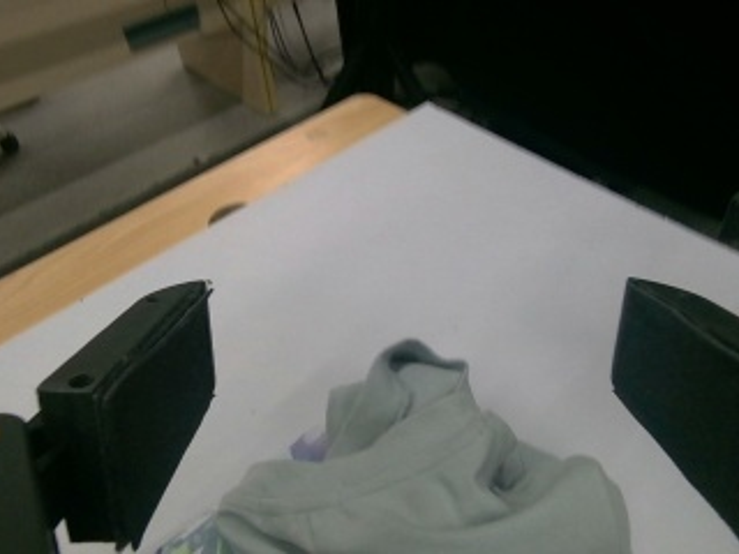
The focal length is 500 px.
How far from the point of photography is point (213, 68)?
69.35 inches

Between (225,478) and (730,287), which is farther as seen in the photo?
(730,287)

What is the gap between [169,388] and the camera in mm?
78

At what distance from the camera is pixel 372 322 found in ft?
1.187

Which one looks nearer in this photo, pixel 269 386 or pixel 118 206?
pixel 269 386

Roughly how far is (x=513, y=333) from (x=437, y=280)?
70mm

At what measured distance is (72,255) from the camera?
443mm

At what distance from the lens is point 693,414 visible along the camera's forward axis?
78 mm

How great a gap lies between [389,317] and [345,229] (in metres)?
0.100

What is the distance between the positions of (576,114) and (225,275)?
2.144 ft

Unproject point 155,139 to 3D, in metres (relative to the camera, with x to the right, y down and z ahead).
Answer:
(-0.680, -0.437, 1.579)

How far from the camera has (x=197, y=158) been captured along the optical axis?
151.2 centimetres

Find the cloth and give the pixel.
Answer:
(426, 474)

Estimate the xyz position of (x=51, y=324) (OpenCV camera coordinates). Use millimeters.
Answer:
(-238, 36, 369)

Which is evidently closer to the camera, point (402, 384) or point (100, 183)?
point (402, 384)

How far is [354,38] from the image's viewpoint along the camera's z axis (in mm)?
1206

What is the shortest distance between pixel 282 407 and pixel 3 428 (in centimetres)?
26.9

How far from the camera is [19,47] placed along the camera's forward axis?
43.44 inches
